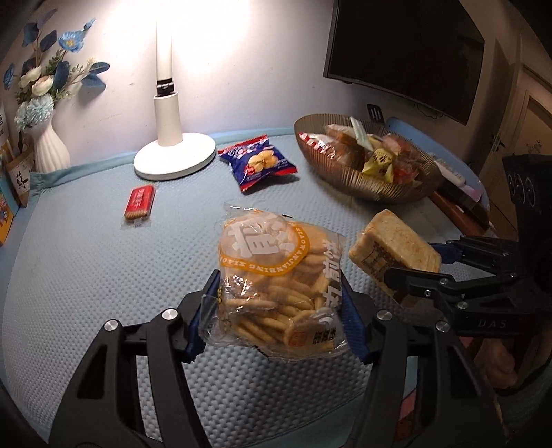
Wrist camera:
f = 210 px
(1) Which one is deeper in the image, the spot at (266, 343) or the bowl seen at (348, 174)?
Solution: bowl seen at (348, 174)
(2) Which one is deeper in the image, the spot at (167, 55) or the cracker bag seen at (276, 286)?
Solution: spot at (167, 55)
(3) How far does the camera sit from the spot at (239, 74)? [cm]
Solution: 38
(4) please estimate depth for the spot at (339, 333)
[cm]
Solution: 8
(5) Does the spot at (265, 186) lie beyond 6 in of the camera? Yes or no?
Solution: Yes.
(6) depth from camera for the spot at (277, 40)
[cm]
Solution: 34
